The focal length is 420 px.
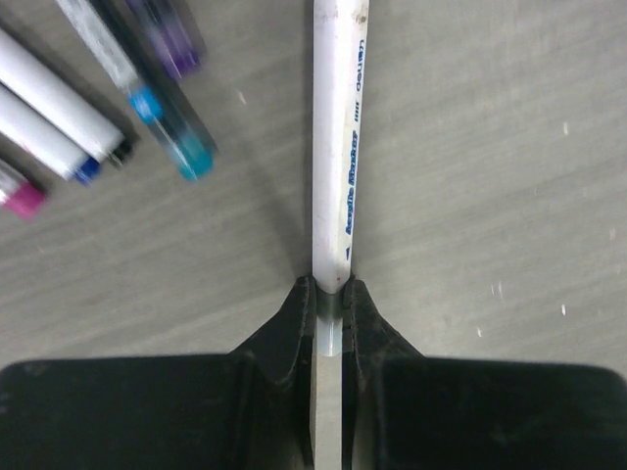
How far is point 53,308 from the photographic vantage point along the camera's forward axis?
15.5 centimetres

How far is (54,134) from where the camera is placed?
0.11m

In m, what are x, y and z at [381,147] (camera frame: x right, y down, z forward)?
(0.020, -0.026, 0.126)

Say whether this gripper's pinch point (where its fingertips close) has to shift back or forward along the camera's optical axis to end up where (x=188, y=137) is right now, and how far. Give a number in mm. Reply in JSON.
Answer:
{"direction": "back", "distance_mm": 31}

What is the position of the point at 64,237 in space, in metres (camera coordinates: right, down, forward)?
(-0.080, 0.001, 0.139)

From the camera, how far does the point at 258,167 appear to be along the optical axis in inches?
5.06

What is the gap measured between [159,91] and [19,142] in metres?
0.04

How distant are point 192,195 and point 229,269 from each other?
30 millimetres

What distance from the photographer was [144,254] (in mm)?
144

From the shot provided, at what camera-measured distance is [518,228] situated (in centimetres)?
14.3

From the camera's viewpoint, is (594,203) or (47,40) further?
(594,203)

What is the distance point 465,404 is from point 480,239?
12.4 centimetres

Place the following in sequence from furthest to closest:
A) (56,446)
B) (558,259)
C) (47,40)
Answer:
1. (558,259)
2. (47,40)
3. (56,446)

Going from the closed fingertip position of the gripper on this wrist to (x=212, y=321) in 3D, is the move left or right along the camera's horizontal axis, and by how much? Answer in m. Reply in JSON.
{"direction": "left", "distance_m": 0.043}

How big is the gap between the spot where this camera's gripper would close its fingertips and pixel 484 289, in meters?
0.06

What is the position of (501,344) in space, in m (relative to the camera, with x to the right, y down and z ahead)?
(0.079, 0.046, 0.174)

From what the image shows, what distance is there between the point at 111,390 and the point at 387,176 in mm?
110

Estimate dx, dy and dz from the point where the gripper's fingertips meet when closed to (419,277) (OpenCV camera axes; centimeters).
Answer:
(3.4, -0.3, 0.4)

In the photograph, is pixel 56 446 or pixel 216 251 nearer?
pixel 56 446

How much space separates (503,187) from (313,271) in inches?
2.64

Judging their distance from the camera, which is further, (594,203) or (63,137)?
(594,203)

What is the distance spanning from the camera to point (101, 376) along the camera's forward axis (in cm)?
3.4

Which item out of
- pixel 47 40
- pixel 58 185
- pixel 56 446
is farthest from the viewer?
pixel 58 185

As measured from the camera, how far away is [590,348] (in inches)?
6.98

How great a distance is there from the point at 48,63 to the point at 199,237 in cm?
6.2

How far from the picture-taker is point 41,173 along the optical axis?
127mm

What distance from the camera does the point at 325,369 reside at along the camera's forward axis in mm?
76
